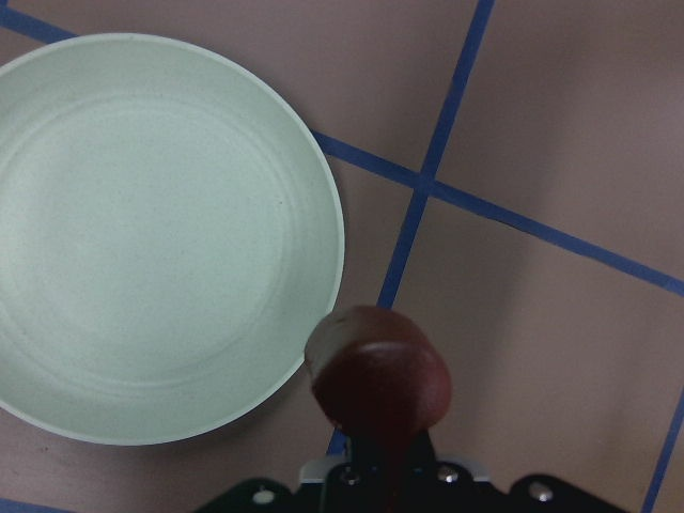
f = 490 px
What depth does the camera see the spot at pixel [483, 340] at?
31.5cm
From the camera, how far is the dark reddish-brown bun at [376, 381]?
13.8cm
Camera distance of the spot at pixel [1, 332]?
24.2cm
What's the spatial distance between the green plate at [150, 234] and the dark reddish-brown bun at [376, 381]?
17.2cm
How far back from the lens is the spot at pixel [568, 165]?
31.9cm
Would you say the spot at pixel [555, 191] or the green plate at [150, 234] is farther from the camera?
the spot at pixel [555, 191]
